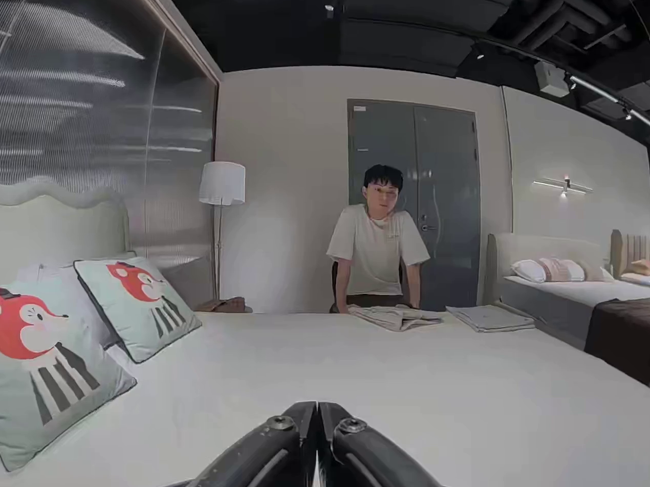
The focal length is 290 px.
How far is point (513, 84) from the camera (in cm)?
252.7
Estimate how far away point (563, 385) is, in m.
0.555
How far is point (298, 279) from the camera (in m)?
2.827
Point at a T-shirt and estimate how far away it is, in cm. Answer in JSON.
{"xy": [373, 244], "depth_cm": 149.1}
